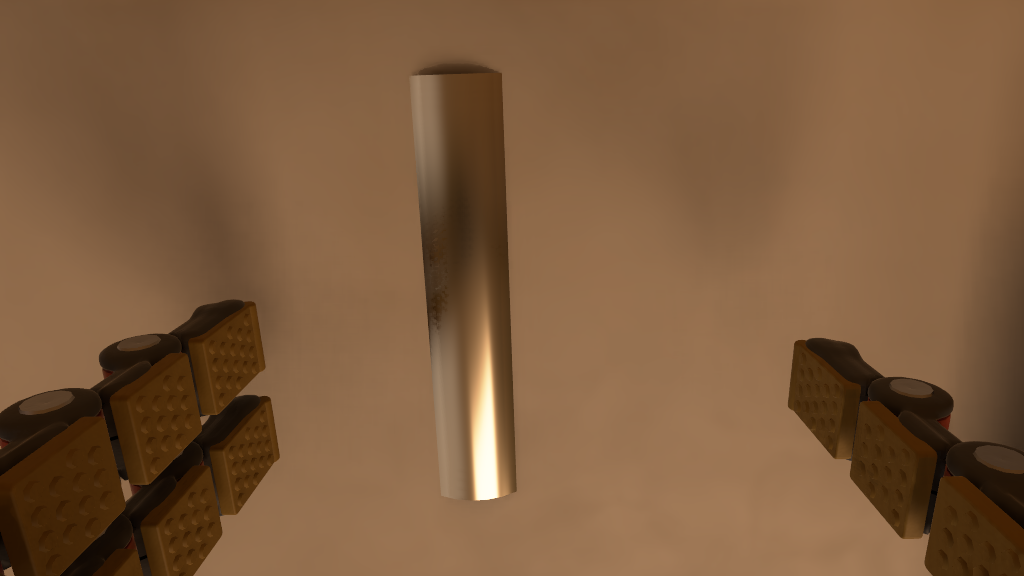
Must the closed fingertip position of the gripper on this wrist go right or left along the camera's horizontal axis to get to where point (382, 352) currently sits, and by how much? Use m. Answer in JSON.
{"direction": "left", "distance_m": 0.043}

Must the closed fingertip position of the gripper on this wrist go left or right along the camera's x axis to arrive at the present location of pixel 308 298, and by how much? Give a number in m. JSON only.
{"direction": "left", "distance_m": 0.063}

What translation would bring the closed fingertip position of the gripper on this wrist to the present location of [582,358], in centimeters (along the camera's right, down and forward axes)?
(1.8, -0.1, 3.4)

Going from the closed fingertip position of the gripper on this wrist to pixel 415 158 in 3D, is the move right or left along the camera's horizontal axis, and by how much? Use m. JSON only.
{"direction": "left", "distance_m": 0.030}

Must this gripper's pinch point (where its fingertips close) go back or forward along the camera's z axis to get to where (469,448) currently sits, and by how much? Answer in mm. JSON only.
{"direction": "forward", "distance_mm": 37}

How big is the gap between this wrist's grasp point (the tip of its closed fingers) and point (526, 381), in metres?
0.04

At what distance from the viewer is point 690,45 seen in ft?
0.57

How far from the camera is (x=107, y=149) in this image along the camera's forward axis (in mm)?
176

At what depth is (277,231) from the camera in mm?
185

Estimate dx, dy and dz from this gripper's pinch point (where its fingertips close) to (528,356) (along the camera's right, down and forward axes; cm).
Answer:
(0.2, -0.1, 3.3)

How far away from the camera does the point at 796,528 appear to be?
0.22 metres

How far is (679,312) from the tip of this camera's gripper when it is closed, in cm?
5.8

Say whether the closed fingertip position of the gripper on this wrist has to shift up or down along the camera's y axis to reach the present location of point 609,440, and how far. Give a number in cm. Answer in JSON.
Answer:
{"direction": "down", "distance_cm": 2.6}

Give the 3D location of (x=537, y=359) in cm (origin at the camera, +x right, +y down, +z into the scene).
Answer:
(0.8, 2.2, 20.0)

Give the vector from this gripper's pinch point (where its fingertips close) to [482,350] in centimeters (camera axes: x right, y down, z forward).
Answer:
(-1.2, -0.4, 2.7)

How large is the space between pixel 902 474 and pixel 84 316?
0.21 meters

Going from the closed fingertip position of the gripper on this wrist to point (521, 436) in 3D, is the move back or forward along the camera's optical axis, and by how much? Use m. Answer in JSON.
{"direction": "forward", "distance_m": 0.041}

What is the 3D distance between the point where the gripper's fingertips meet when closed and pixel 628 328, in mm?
46

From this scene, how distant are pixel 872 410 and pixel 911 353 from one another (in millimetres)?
96

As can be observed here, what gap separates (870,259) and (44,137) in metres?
0.23
